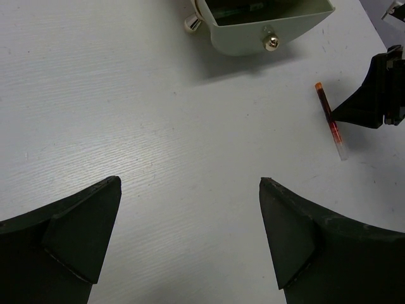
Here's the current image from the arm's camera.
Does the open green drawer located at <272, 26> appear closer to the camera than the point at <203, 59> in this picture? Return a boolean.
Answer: true
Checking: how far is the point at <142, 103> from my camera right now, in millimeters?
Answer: 333 mm
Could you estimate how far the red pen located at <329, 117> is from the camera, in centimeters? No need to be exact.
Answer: 43 cm
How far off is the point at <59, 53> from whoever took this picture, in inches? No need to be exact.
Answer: 12 in
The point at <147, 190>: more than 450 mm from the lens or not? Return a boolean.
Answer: false
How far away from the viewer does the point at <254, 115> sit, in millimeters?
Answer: 384 mm
